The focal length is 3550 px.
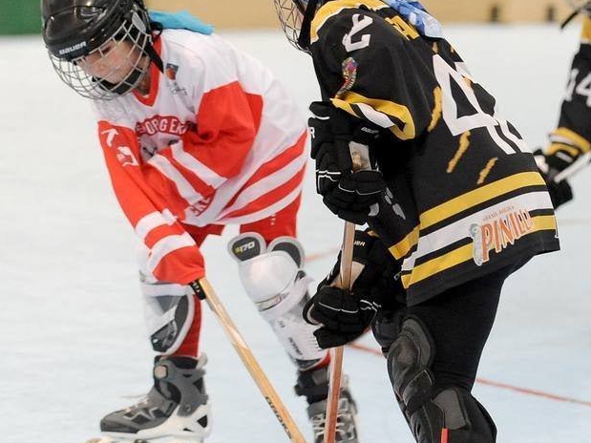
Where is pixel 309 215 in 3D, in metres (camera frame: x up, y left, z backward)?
(0.02, -0.05, -13.60)

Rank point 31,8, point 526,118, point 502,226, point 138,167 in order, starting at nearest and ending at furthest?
point 502,226 → point 138,167 → point 526,118 → point 31,8

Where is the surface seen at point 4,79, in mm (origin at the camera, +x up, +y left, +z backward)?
(810, 1664, -20286)

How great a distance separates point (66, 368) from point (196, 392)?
1.38 metres

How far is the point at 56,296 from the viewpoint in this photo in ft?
35.6

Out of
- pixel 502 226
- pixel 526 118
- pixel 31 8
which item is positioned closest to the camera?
pixel 502 226

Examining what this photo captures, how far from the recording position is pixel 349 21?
609 centimetres

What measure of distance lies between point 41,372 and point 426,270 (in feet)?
10.5

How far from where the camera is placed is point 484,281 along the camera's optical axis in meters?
6.28

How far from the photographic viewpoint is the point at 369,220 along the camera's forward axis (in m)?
6.47

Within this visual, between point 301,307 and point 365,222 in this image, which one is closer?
point 365,222

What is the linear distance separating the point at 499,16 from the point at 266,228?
19.6 m

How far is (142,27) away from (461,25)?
19609mm

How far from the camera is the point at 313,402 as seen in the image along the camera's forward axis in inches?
313

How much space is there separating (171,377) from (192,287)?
23.9 inches

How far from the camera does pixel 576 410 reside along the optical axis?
893 cm

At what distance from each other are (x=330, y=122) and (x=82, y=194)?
26.5 ft

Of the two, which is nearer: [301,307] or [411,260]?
[411,260]

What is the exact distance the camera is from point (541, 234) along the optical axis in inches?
244

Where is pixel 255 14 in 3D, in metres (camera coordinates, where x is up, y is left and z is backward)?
(1.46, 0.28, -25.07)

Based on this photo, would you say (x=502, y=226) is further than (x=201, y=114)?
No

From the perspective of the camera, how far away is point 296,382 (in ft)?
26.8

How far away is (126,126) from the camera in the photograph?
7556 millimetres
